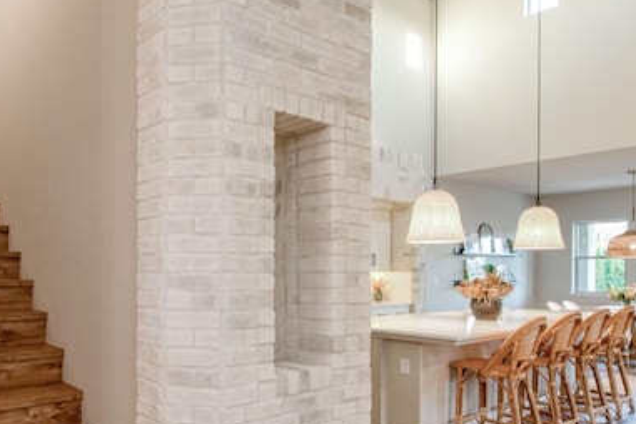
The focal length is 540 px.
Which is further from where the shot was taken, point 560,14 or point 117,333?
point 560,14

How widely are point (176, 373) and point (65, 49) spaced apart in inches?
80.0

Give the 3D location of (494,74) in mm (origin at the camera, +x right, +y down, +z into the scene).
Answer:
(2488, -1931, 8075)

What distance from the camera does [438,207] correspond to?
13.9 ft

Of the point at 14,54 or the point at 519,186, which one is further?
the point at 519,186

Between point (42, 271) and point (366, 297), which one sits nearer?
point (366, 297)

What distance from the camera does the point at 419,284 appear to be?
8.02 metres

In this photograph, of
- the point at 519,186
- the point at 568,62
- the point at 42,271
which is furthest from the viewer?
the point at 519,186

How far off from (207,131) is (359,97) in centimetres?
84

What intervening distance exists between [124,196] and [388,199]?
565 cm

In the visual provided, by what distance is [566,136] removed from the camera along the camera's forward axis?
7.29 m

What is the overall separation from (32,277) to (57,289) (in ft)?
1.69

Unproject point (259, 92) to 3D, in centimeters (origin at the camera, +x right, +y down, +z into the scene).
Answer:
(-24, -47, 215)

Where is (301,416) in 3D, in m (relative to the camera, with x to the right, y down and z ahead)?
(-0.07, 0.86, 2.19)

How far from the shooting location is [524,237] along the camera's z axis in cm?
522

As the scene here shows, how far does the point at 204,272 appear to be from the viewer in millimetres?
1983

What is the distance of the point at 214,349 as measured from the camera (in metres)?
1.95

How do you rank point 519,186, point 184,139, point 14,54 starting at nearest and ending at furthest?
point 184,139 < point 14,54 < point 519,186

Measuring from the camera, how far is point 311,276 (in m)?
2.42

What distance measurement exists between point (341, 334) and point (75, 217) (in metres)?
1.51

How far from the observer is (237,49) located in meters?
2.10

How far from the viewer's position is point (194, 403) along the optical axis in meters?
1.94

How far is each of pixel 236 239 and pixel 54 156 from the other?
5.36 feet
